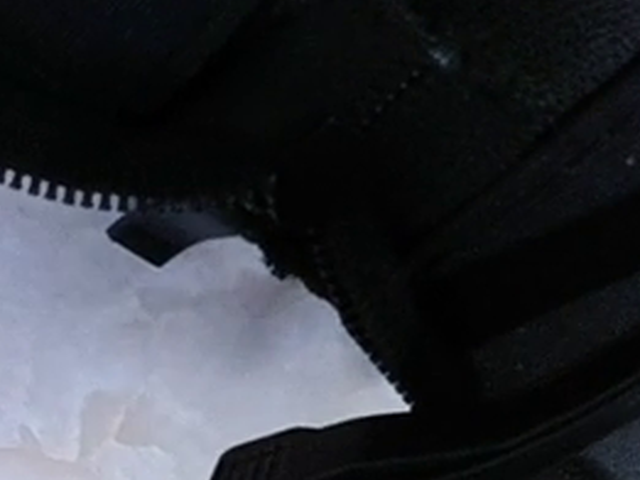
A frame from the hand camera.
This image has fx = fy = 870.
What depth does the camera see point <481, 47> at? About 7.6cm
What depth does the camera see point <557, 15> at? About 7.4cm
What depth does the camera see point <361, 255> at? About 9.1cm
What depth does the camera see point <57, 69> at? About 7.6cm
